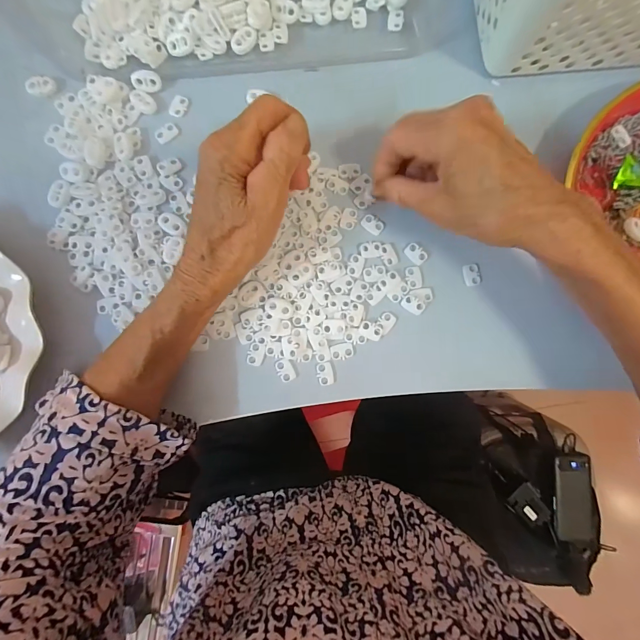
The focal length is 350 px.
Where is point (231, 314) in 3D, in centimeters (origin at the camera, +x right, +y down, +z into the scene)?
(-6.9, -0.4, 27.3)

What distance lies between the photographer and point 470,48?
0.961 feet

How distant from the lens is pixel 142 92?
282mm

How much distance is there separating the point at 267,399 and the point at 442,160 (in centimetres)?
20.4

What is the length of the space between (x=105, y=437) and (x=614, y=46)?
466mm

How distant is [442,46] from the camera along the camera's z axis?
0.291m

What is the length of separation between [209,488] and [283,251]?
32.2 centimetres

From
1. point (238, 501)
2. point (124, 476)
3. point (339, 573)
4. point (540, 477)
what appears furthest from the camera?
point (540, 477)

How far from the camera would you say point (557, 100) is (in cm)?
30.0

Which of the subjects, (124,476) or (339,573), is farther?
(339,573)

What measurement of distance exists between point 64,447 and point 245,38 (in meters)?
0.323

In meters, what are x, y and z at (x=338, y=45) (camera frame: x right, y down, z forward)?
(0.016, -0.237, 0.300)

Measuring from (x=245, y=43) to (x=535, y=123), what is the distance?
0.251 metres

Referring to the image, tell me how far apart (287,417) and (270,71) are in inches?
15.44

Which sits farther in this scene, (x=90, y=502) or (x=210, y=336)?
(x=210, y=336)

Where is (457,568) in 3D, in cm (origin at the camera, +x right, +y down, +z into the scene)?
(10.5, 18.9, 26.5)

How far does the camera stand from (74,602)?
19.9 centimetres

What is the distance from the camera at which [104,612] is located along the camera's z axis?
0.697ft

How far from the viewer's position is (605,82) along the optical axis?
0.955 feet

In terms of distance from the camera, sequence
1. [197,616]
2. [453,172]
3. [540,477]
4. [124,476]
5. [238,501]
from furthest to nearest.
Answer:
[540,477] > [238,501] > [197,616] > [124,476] > [453,172]

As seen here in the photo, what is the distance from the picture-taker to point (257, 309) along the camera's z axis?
10.78 inches

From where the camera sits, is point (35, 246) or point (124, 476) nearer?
point (124, 476)

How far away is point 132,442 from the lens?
22.5cm
